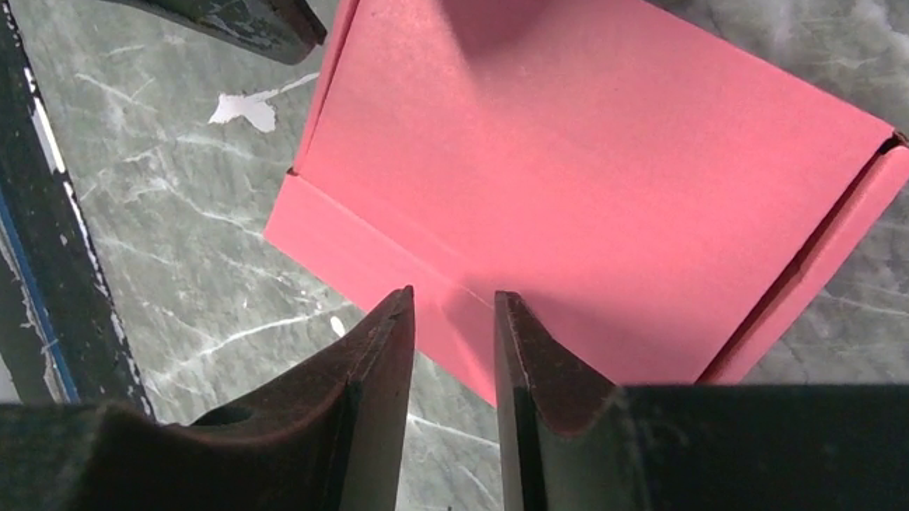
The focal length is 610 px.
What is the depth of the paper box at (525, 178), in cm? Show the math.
True size ~ 12.7 cm
Endpoints: (321, 75), (796, 316)
Apparent size = sqrt((796 - 321)**2 + (316 - 75)**2) = 533 px
Depth = focal length * true size / apparent size = 610 * 12.7 / 533 = 14.5 cm
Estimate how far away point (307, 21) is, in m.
0.108
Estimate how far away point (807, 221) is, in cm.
11.8
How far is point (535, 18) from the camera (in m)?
0.133
